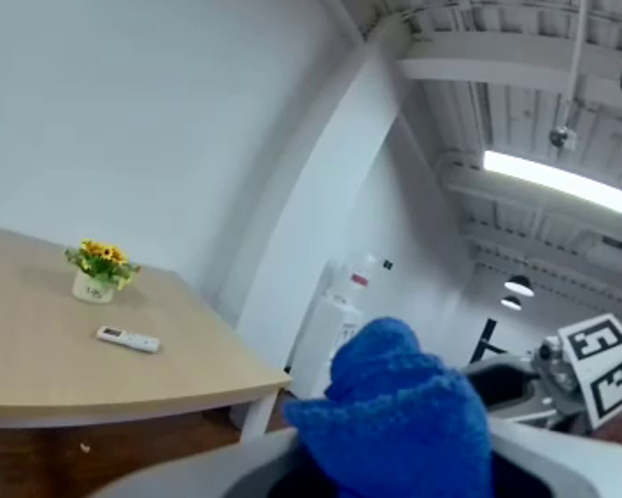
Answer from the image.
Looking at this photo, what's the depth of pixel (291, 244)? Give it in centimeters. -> 156.1
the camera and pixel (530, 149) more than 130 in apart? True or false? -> false
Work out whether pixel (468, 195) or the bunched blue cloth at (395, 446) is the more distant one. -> pixel (468, 195)
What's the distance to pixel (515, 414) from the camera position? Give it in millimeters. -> 150
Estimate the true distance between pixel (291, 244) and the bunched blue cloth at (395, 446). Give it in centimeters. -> 151.3
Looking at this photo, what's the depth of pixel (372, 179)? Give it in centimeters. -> 236.4
